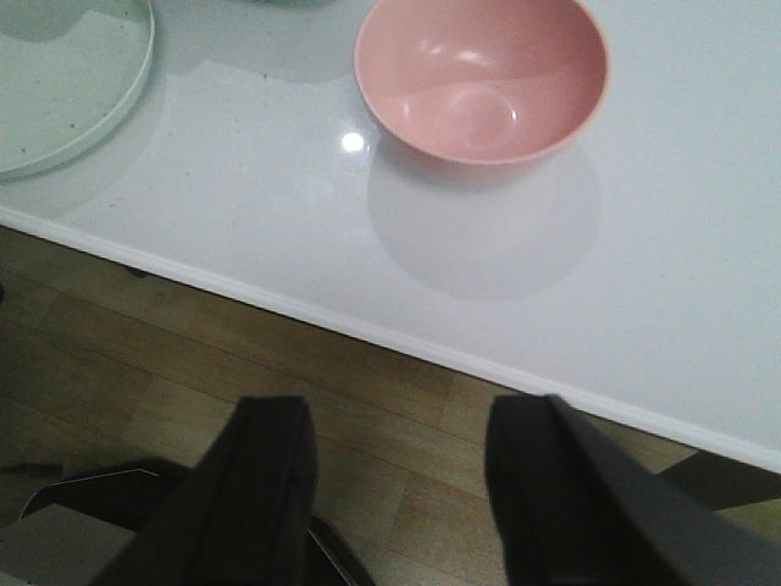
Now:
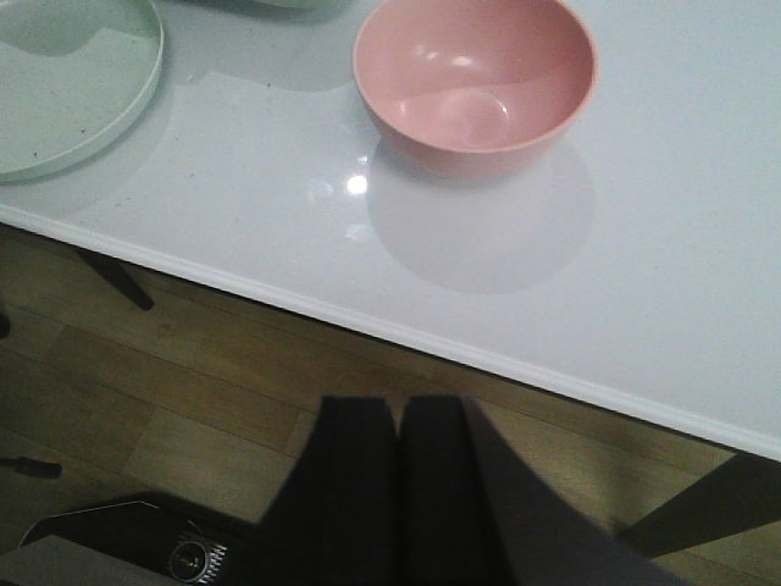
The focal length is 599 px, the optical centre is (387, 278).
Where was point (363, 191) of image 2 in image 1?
[363, 191]
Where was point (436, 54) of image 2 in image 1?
[441, 48]
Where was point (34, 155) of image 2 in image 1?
[23, 151]
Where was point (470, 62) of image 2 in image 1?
[477, 56]
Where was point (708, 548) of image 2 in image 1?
hidden
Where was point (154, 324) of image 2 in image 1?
[149, 292]
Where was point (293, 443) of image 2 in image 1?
hidden
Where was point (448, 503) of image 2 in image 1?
on the gripper
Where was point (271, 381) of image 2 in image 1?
[268, 350]
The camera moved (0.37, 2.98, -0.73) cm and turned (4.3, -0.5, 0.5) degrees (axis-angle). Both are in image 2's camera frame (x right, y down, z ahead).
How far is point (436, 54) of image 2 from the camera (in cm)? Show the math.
Match in image 1: (441, 48)
Lens distortion: small
With the camera's turn undone = (441, 48) rotated by (-4.3, 0.5, -0.5) degrees = (443, 98)
Parallax in y = 98 - 54 = 44 px
Pixels from centre = 98 - 278 = -180 px
Depth = (focal length · move down - pixels from centre · move ahead) / parallax = (599 · 2.98 - (-180) · (-0.73)) / 44 = (1785.02 - 131.4) / 44 = 1653.62 / 44 = 37.6 cm
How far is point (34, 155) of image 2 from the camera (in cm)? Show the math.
Match in image 1: (23, 151)
Lens distortion: small
With the camera's turn undone = (23, 151) rotated by (-4.3, 0.5, -0.5) degrees = (34, 201)
Parallax in y = 201 - 155 = 46 px
Pixels from centre = 201 - 278 = -77 px
Depth = (focal length · move down - pixels from centre · move ahead) / parallax = (599 · 2.98 - (-77) · (-0.73)) / 46 = (1785.02 - 56.21) / 46 = 1728.81 / 46 = 37.6 cm
